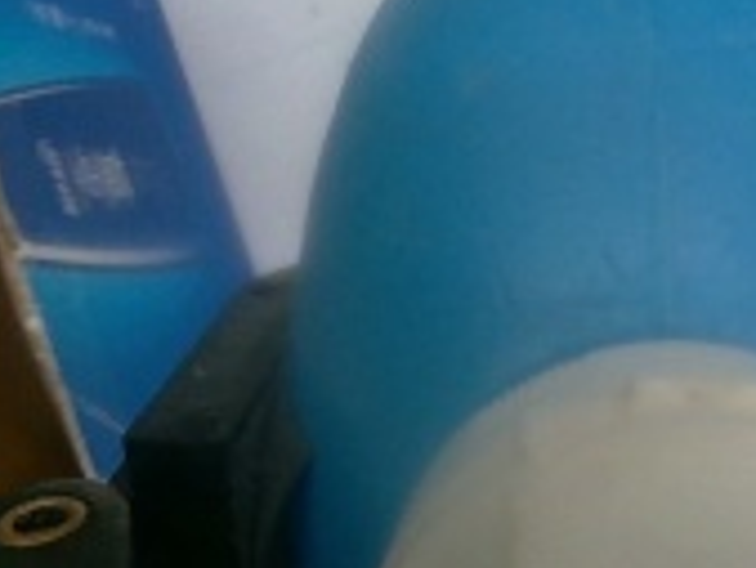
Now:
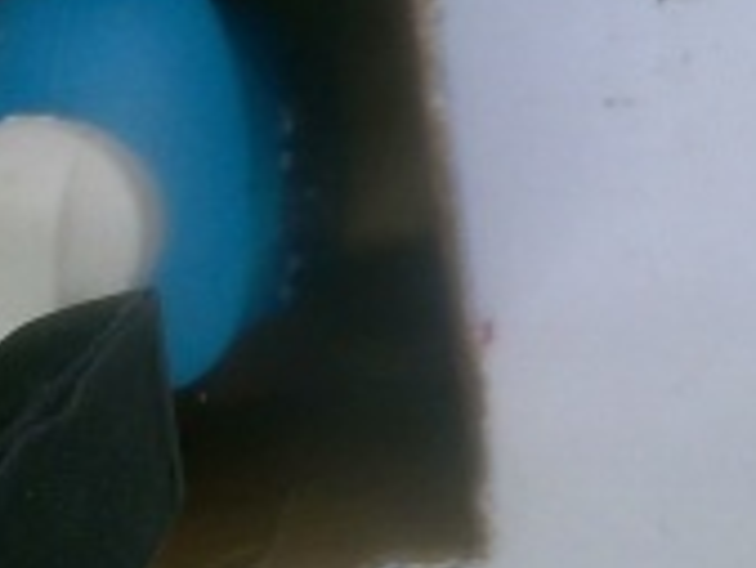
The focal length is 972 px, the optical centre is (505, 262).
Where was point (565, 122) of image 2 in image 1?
hidden
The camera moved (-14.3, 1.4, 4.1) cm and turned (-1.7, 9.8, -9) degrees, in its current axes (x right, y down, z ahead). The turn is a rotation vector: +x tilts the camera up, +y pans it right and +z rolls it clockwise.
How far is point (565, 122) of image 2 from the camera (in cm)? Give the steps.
In image 1: hidden, so can't triangulate
Depth by eye ~ 33.9 cm
